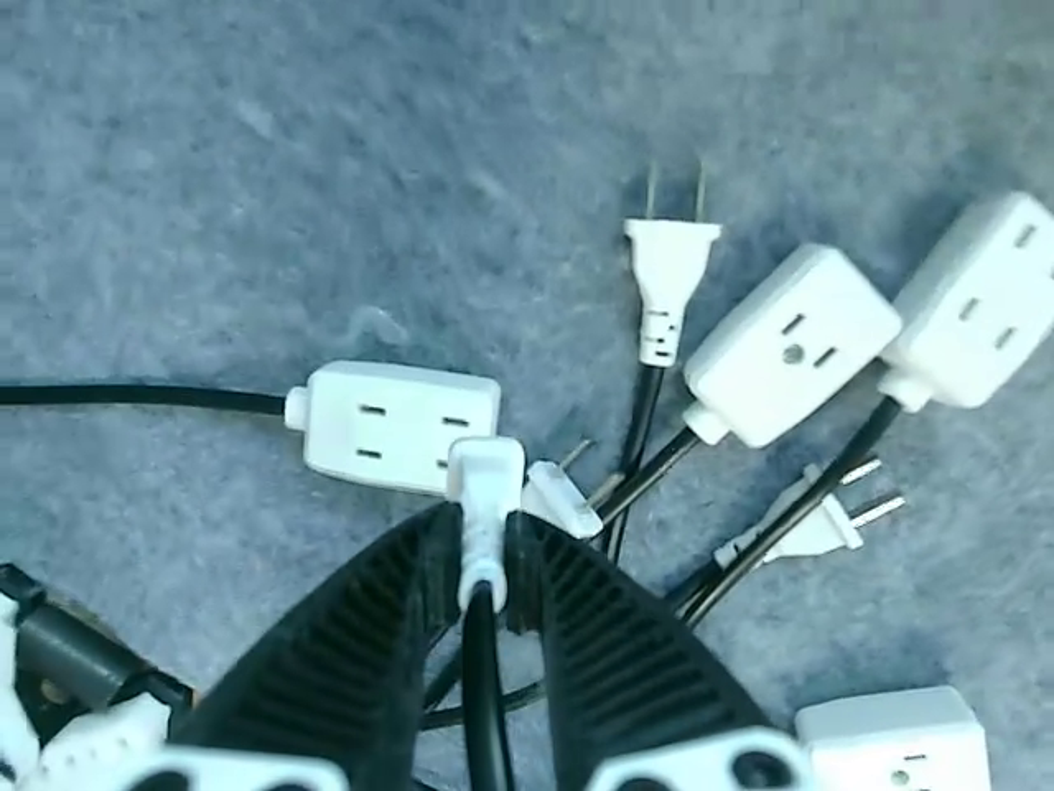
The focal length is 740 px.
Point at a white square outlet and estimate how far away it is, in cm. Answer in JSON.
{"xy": [789, 351], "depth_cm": 18.9}
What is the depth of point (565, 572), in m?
0.113
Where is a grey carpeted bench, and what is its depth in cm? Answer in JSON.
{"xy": [214, 149], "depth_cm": 19.5}
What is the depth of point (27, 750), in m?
0.204
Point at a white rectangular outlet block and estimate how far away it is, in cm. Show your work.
Location: (382, 421)
Endpoints: (380, 486), (398, 365)
Span in the image = √((398 - 380)² + (486 - 365)²) = 122 px
Real span ≈ 3.2 cm
Distance = focal length · real span / span in the image = 740 · 3.2 / 122 = 19.4 cm
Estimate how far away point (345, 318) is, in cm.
20.4
